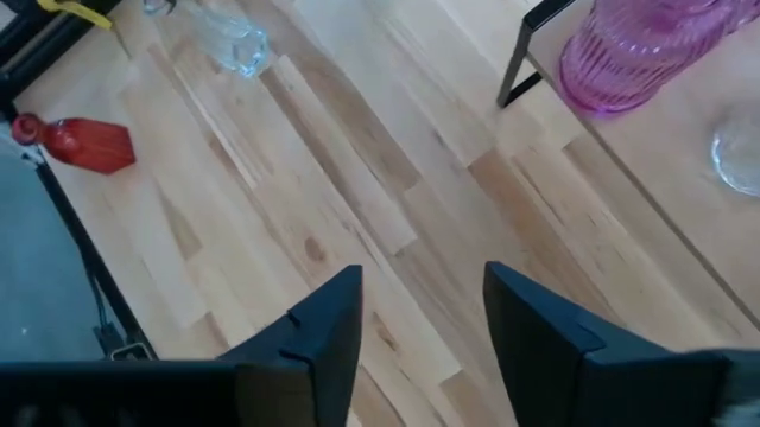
Estimate the straight-line distance from the gripper tips to the ribbed pink vase at (643, 37). Reply in plain English.

Straight-line range from the fingertips to the ribbed pink vase at (643, 37): 6.4 inches.

